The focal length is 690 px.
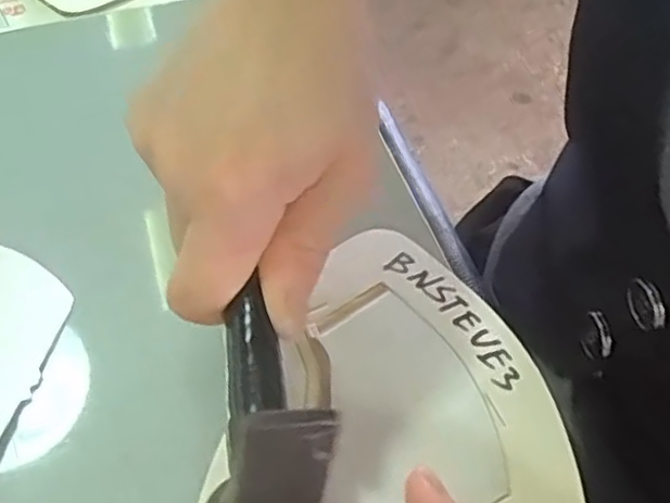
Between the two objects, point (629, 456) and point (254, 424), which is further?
point (629, 456)

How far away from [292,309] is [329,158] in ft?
0.149

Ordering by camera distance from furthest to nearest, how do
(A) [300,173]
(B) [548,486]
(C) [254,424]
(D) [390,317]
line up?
(D) [390,317] → (B) [548,486] → (A) [300,173] → (C) [254,424]

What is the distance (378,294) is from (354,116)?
9.0 centimetres

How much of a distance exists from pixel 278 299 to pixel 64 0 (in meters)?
0.307

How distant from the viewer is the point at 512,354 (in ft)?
0.873

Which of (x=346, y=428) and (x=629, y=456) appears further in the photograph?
(x=629, y=456)

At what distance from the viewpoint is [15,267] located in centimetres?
27.2

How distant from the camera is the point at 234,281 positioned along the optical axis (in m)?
0.203

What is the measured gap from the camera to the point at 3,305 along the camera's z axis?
26.2 cm

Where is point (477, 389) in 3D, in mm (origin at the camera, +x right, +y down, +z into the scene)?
(49, 47, 258)

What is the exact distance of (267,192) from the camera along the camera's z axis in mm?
193

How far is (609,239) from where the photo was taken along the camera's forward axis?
25.8cm

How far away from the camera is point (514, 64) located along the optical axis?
1595 mm

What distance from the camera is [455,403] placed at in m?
0.255

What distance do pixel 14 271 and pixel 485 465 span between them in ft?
0.623

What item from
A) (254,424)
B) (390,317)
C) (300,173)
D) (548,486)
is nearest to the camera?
(254,424)

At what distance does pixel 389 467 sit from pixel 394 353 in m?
0.040

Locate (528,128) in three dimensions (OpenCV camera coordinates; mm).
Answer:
(384, -250, 1418)

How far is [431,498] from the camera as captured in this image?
0.222m

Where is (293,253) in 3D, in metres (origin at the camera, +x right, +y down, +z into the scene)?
(-0.013, 0.000, 0.207)

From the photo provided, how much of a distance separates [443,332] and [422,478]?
0.195ft

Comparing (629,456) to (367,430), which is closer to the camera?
(367,430)
